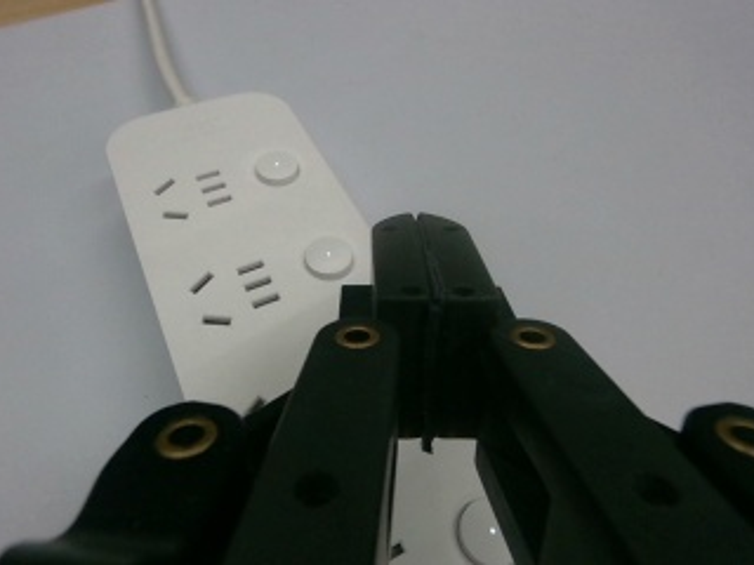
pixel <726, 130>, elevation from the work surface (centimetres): 0.0
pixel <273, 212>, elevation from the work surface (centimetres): 3.1
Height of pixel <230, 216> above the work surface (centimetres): 3.1
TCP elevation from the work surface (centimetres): 6.8
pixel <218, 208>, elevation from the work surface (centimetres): 3.1
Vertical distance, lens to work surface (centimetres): 15.2
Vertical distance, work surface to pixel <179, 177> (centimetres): 3.1
